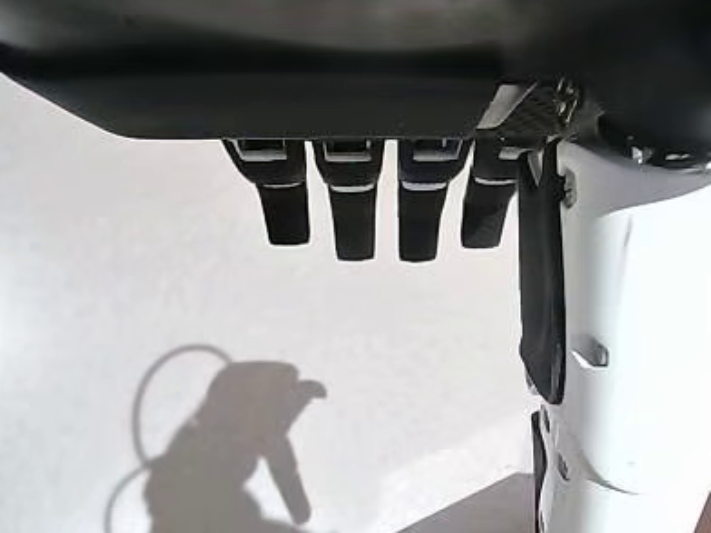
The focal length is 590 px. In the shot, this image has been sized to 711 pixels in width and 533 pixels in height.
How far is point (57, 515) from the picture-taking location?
0.510 meters

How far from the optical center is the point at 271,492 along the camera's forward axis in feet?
1.831

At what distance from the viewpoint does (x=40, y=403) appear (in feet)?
1.776

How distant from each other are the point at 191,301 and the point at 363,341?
0.184 metres

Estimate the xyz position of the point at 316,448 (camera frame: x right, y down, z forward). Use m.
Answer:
(-0.039, 0.183, 0.585)

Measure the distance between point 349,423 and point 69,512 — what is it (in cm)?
25.9

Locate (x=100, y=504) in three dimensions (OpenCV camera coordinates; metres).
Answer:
(-0.222, 0.209, 0.521)

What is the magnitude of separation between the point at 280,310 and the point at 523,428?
0.993ft

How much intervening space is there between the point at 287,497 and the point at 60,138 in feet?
1.436

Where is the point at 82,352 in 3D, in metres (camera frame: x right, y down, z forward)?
(-0.255, 0.082, 0.567)

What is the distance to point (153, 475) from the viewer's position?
540 mm

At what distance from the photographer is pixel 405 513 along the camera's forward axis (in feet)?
1.900

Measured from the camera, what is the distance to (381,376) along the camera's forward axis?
63.1 centimetres

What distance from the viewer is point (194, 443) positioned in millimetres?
559

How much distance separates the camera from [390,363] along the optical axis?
639mm

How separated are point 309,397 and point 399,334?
12.5 cm

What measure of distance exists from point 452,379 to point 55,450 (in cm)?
39.3

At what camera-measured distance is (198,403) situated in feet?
1.885
